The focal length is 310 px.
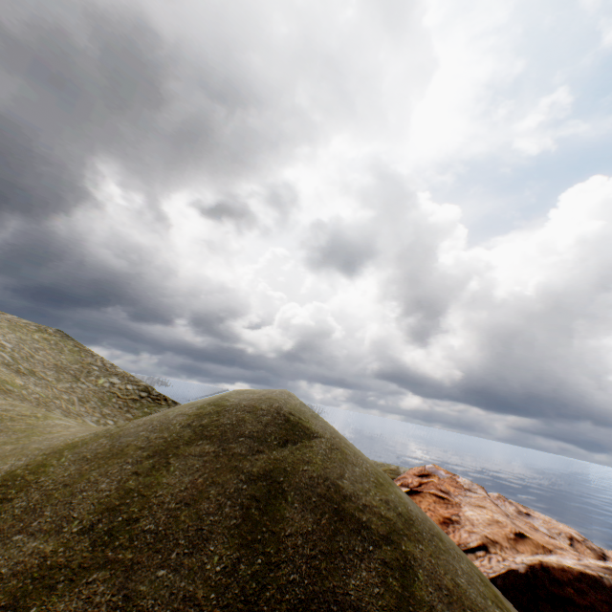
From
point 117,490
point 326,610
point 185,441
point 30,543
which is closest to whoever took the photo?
point 326,610

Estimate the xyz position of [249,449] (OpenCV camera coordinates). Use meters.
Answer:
(-1.54, 3.89, 8.28)

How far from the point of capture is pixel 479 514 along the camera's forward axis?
52.1ft

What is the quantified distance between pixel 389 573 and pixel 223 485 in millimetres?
3935

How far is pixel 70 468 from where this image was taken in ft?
25.2

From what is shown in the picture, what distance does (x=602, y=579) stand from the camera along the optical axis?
12305mm

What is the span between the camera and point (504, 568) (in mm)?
12062

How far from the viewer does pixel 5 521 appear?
6137 millimetres

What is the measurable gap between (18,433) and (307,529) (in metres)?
11.6

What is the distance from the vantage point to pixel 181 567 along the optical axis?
5.47 meters

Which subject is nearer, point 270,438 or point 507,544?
point 270,438

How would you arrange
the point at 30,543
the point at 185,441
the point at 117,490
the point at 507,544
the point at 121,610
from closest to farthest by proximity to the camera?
the point at 121,610 → the point at 30,543 → the point at 117,490 → the point at 185,441 → the point at 507,544

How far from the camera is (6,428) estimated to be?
11484 mm

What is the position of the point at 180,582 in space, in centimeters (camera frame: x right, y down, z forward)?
(-216, 475, 525)

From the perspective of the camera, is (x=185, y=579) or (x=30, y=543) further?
(x=30, y=543)

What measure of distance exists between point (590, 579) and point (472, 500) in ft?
31.6

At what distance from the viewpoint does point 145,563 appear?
216 inches

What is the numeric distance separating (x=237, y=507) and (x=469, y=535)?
43.8ft

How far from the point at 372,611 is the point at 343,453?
3.94 m

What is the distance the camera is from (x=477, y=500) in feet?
70.5

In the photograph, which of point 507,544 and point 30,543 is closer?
point 30,543

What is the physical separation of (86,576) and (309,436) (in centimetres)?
573

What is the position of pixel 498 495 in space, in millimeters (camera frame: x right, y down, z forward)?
(21803, 21478, 34625)
